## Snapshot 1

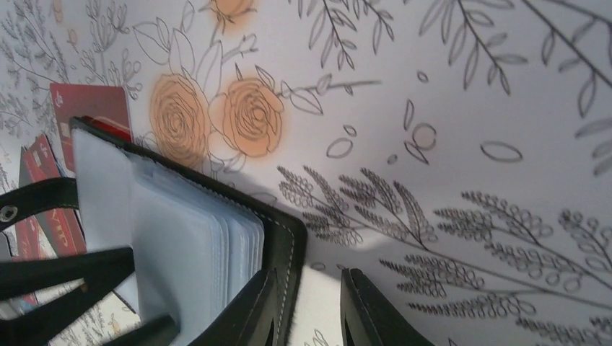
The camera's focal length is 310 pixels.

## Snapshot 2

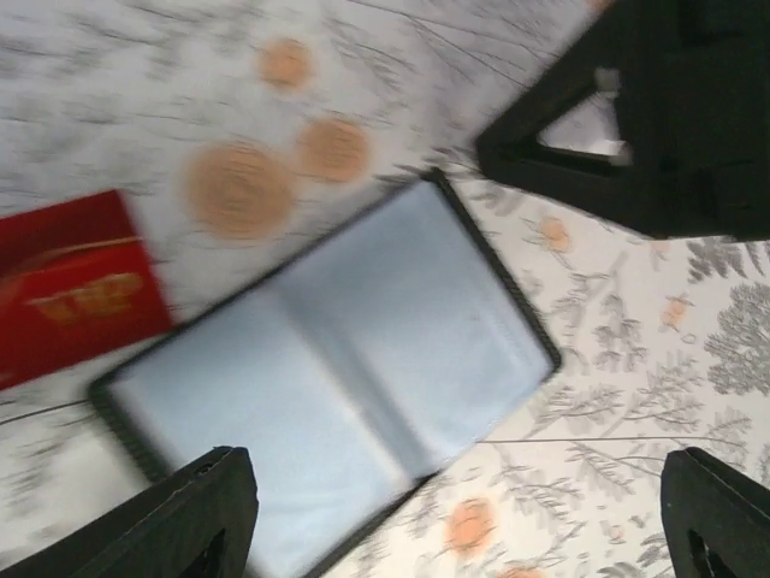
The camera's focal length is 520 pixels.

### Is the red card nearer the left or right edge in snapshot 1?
left

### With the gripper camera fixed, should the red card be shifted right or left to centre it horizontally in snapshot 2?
right

